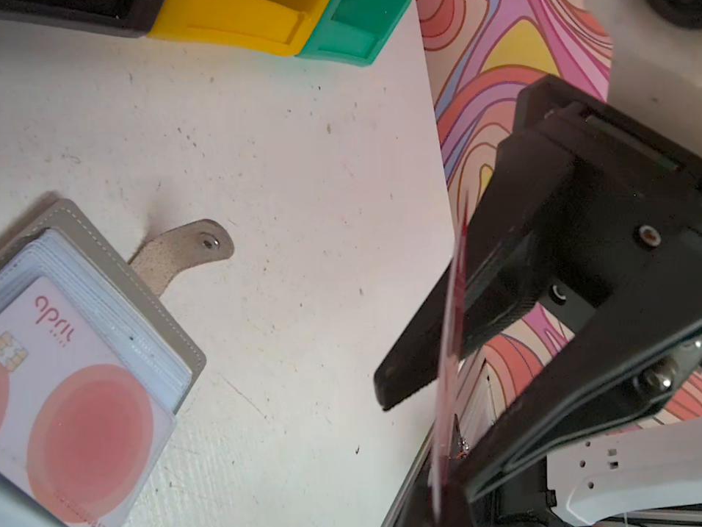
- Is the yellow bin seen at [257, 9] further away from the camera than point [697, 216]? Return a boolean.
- true
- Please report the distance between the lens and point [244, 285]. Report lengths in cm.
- I'd estimate 31.9cm.
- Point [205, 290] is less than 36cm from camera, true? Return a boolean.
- true
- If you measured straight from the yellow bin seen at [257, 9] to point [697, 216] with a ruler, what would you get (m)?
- ~0.248m
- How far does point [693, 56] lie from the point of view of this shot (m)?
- Point [693, 56] sits about 0.075m away.
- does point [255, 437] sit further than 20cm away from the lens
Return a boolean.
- true
